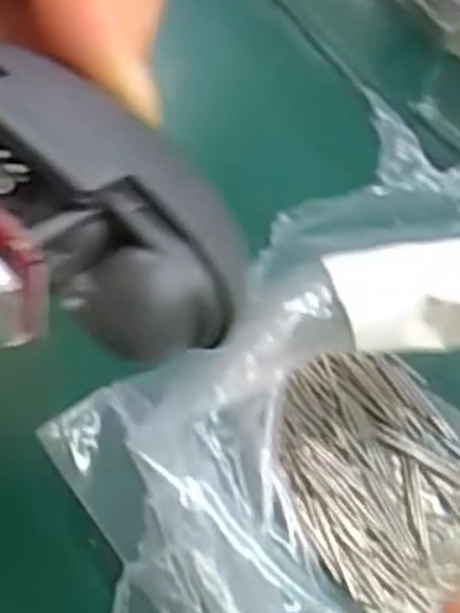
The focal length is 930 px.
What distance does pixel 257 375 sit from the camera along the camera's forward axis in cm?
19.3

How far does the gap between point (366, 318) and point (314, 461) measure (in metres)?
0.055

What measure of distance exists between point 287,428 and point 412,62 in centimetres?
11.4

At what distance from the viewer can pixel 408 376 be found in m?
0.236

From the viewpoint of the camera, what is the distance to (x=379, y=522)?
0.223 metres

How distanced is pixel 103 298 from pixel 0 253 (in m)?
0.015

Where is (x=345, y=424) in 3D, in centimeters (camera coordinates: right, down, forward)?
(2.9, 3.0, 23.2)

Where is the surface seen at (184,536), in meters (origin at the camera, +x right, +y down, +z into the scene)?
(-0.010, 0.050, 0.200)

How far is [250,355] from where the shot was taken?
0.637ft

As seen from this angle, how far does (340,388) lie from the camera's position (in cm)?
23.3

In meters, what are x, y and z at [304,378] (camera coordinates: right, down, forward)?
(0.019, 0.018, 0.232)

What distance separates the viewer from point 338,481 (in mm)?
226

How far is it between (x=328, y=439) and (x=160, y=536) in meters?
0.052

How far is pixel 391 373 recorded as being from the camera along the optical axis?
9.30 inches

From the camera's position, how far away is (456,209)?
0.206m

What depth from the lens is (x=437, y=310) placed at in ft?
0.610

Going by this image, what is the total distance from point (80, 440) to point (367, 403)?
0.072 meters
